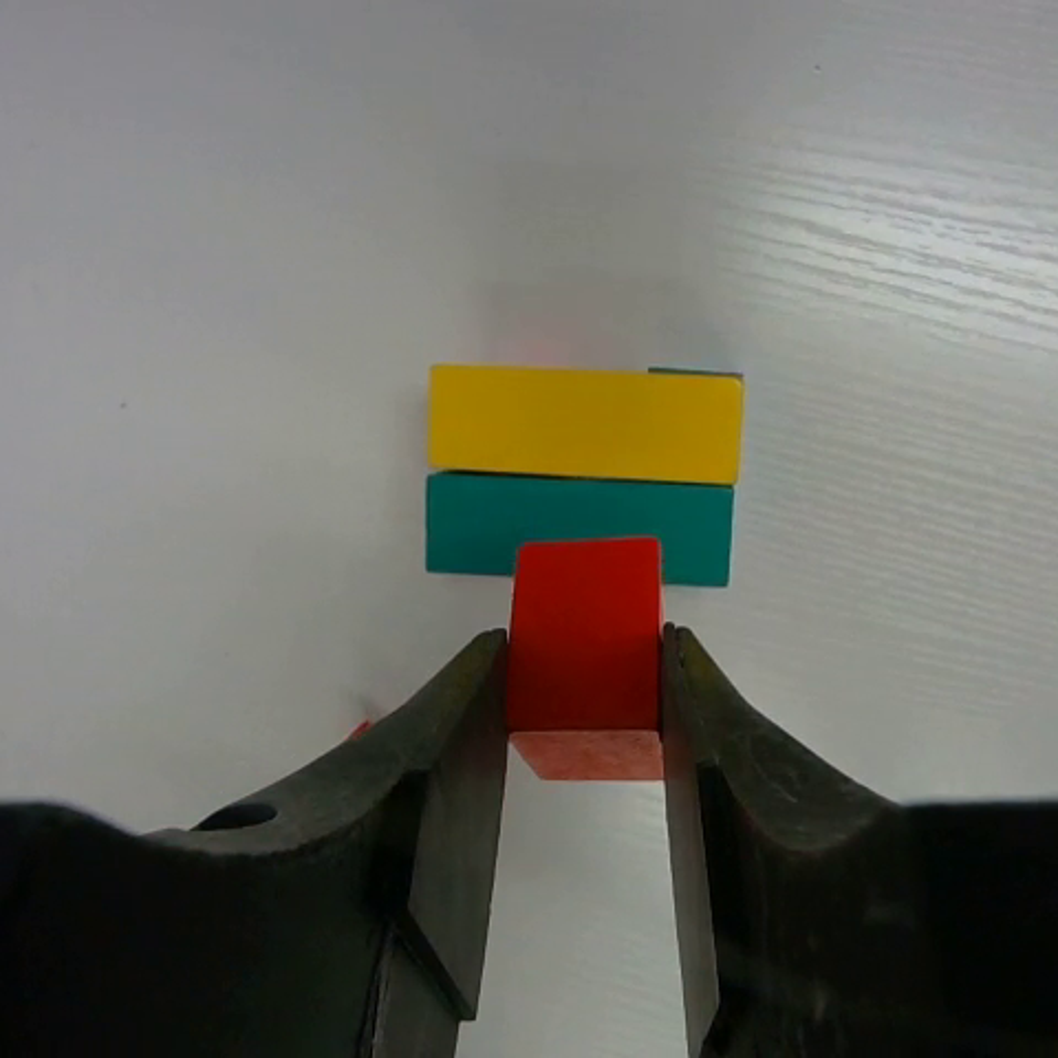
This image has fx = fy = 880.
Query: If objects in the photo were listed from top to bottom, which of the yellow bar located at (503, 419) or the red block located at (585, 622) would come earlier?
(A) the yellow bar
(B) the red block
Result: A
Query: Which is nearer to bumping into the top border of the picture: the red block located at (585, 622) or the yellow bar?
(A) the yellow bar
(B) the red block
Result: A
